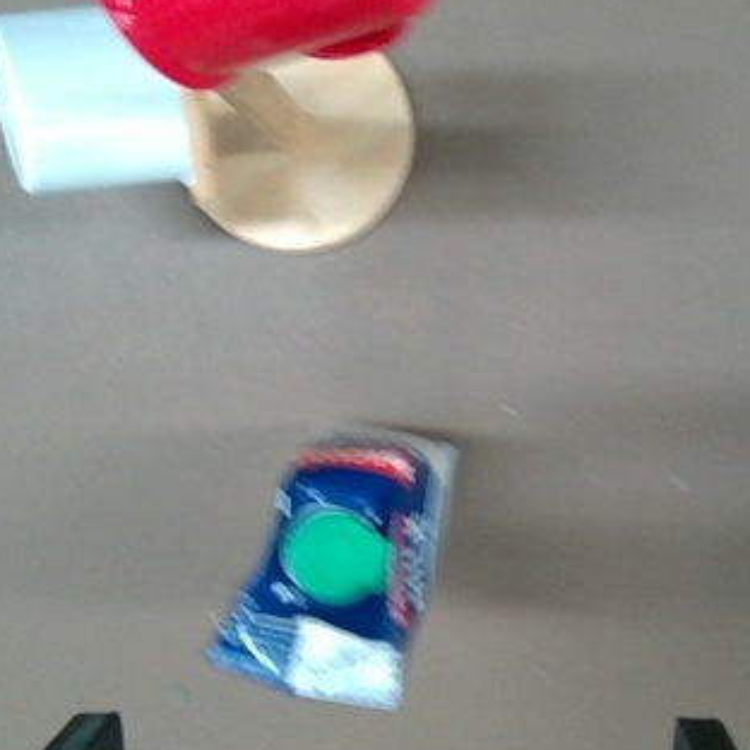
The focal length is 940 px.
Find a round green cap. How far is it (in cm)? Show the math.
Location: (335, 554)
Endpoints: (282, 557), (388, 557)
Span in pixels = 388 − 282 = 106 px
Real span ≈ 3.7 cm
Distance from the camera = focal length × real span / span in pixels = 940 × 3.7 / 106 = 32.8 cm
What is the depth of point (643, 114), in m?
0.498
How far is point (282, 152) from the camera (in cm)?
49.3
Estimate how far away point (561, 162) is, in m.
0.502
